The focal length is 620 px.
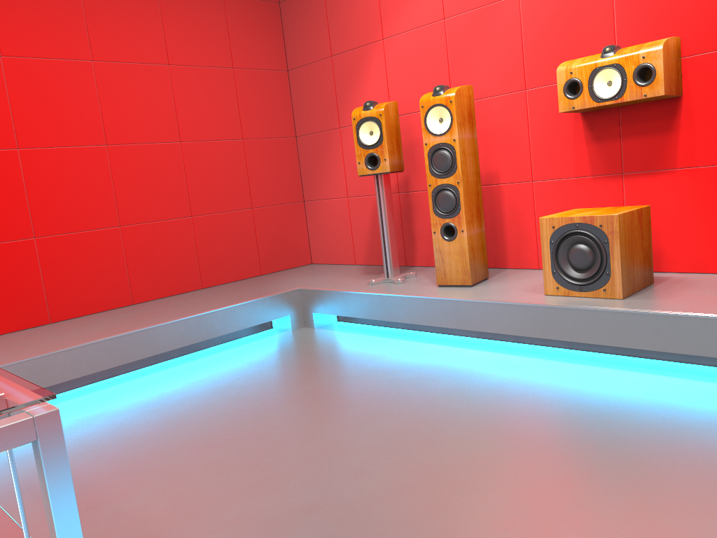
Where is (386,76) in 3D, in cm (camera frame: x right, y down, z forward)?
(19, -127, 408)

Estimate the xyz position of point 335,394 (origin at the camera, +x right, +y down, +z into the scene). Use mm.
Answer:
(-95, 523, 2585)

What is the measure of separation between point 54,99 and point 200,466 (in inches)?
101

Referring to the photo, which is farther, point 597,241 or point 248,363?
point 248,363

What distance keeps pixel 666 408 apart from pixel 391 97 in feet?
8.80

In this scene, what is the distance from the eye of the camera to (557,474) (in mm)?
1726

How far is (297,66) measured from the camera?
4667mm

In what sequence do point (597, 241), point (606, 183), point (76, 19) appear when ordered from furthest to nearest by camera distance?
point (76, 19), point (606, 183), point (597, 241)

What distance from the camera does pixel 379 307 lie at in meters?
3.38

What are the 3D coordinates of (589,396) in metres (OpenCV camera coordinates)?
(0.84, 0.46, 2.25)

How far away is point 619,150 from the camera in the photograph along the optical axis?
3.11 metres

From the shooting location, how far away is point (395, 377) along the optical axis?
2.71 m

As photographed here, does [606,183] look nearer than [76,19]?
Yes

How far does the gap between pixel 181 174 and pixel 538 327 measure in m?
2.59

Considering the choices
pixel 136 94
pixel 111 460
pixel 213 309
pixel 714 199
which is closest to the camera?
pixel 111 460

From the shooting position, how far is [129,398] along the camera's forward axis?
2.85 m

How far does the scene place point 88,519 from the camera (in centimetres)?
178

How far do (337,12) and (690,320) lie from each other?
123 inches

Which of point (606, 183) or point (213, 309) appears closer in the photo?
point (606, 183)

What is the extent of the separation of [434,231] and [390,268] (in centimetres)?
48

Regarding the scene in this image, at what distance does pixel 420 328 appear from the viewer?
347 cm

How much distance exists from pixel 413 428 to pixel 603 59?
1.92m

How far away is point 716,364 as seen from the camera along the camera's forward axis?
241 centimetres
